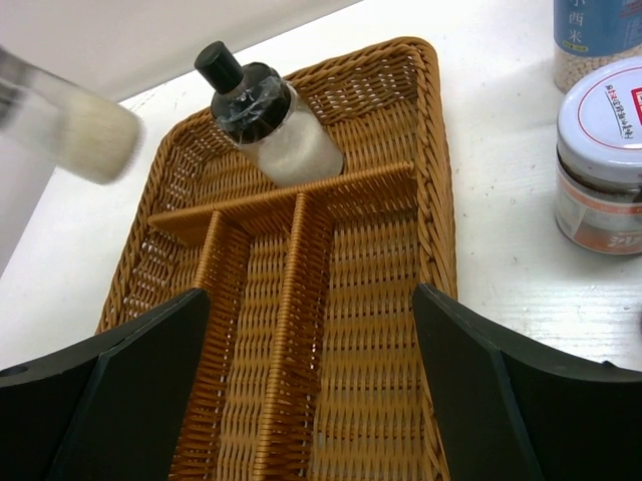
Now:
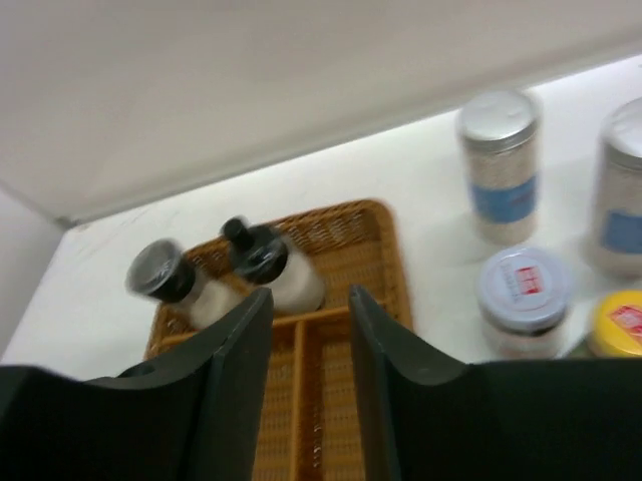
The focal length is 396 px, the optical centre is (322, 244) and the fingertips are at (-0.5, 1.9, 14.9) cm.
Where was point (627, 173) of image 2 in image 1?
out of view
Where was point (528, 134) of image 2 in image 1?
out of view
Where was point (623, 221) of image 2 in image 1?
out of view
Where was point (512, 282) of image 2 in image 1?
[622, 107]
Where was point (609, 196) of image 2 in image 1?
out of view
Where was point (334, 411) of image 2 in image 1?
[344, 307]
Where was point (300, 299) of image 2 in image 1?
[306, 169]
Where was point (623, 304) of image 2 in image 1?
out of view
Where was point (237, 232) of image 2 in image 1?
[213, 59]
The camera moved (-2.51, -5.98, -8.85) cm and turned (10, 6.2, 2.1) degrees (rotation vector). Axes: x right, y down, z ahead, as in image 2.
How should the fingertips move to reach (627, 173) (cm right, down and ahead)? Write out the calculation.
Match in image 1: out of view, so can't triangulate
Depth ≈ 25.4 cm
Right of the camera ≈ 19.9 cm
Down from the camera ≈ -4.6 cm
From the fingertips = (right, down, depth) − fingertips = (19.9, -4.6, 25.4) − (-0.5, 1.9, 14.9) = (20.4, -6.5, 10.5) cm
If I closed now, would that point be between the fingertips? no
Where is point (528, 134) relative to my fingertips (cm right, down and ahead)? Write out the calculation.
Match in image 1: out of view, so can't triangulate
Depth ≈ 29.0 cm
Right of the camera = (x − centre x) × depth / focal length = (528 − 322) × 29.0 / 396 = 15.1 cm
Down from the camera = (y − centre y) × depth / focal length = (134 − 244) × 29.0 / 396 = -8.1 cm
From the fingertips = (right, down, depth) − fingertips = (15.1, -8.1, 29.0) − (-0.5, 1.9, 14.9) = (15.6, -10.0, 14.1) cm
If I closed now, would that point be between the fingertips? no
